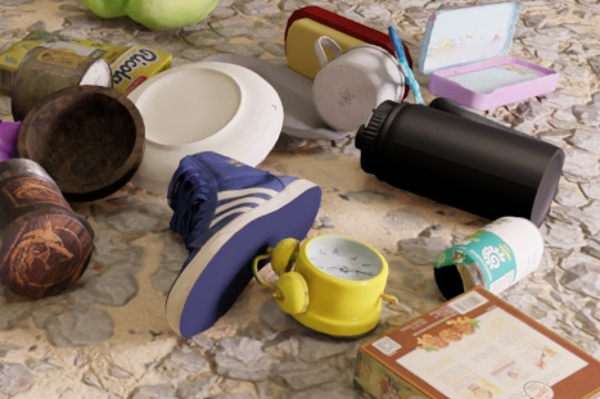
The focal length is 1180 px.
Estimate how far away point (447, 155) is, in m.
1.105
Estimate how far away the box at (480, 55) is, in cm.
133.5
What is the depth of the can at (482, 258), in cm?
102.2
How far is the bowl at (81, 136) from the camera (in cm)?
113.2
